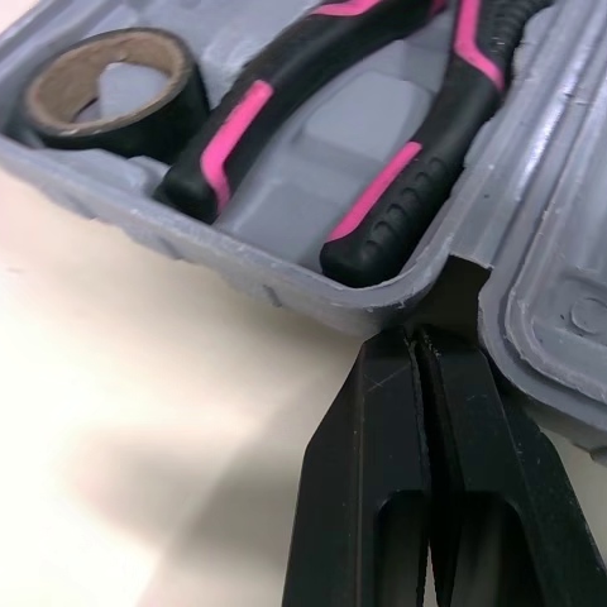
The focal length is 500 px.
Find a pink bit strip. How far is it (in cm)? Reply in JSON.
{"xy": [243, 114], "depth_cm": 10.5}
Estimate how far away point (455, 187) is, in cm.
10.1
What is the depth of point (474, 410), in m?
0.07
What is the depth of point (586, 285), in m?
0.09
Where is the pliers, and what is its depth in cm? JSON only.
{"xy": [381, 230], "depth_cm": 9.4}
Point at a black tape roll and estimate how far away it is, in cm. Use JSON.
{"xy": [156, 132], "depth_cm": 10.8}
